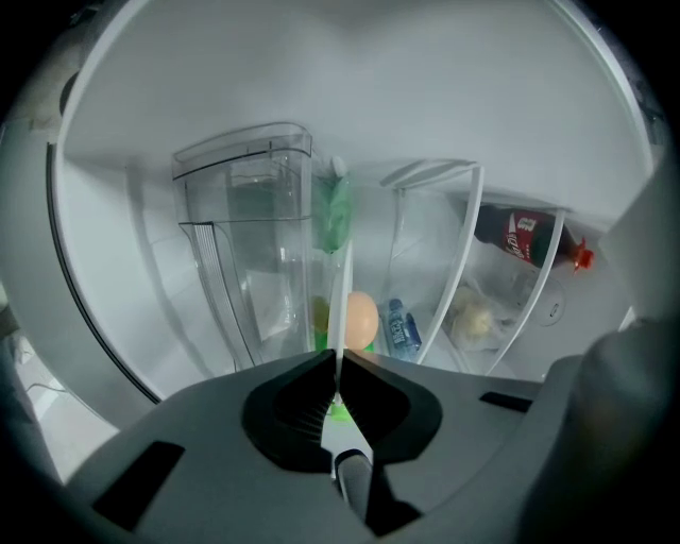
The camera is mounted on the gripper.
<question>From where the camera sits, does the surface at [304, 281] lie nearer than the surface at [418, 261]? Return a boolean.</question>
<answer>true</answer>
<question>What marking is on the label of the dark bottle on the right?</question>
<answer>It has white lettering on a red background.</answer>
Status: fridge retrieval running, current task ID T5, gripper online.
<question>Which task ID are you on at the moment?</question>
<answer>Task T5</answer>
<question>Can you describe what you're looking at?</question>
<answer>I'm looking into a white fridge with a clear plastic drawer, shelves holding a few bottles and a bagged item, and a round orange-pink object right by my gripper.</answer>
<question>Calculate the distance from the egg at [361, 320] to the surface at [342, 413].</question>
<answer>about 6.6 inches</answer>
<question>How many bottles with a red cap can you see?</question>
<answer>Just one</answer>
